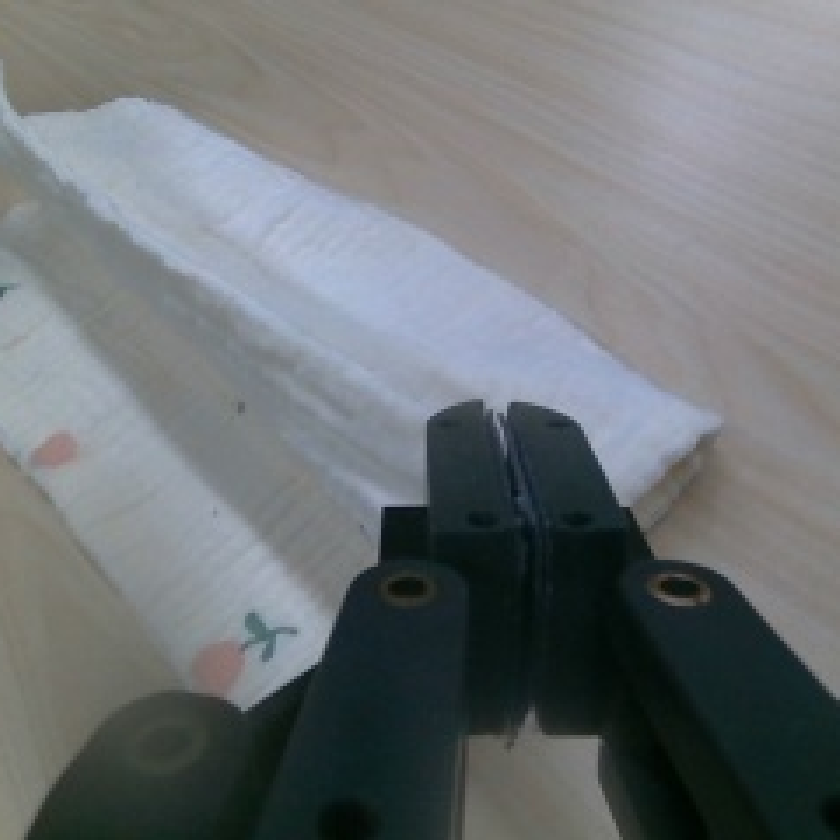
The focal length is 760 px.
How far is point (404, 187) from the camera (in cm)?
28.0
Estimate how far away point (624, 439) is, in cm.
17.7
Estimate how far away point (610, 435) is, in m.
0.177
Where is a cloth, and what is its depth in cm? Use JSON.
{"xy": [204, 337], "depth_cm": 21.2}
